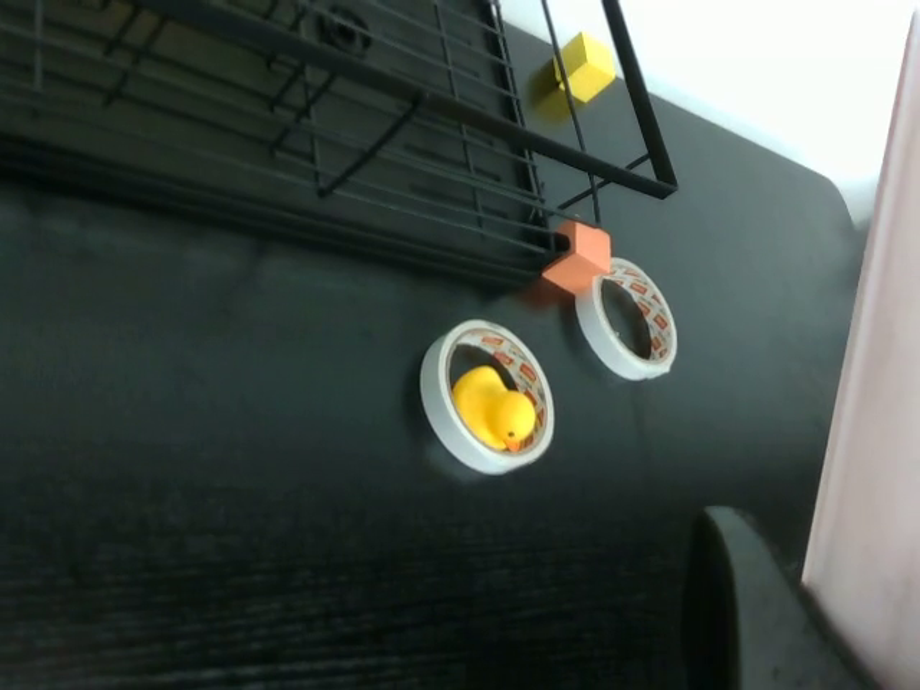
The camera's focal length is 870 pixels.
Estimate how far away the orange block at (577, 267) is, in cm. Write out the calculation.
True span ≈ 5.4 cm
Opposite edges: (568, 294), (592, 226)
Apparent span = √((592 - 568)² + (294 - 226)²) = 72 px
Distance from the camera = focal length · true span / apparent span = 870 · 5.4 / 72 = 65.2 cm
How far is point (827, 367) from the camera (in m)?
0.891
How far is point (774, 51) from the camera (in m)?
0.872
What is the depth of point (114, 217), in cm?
44.8
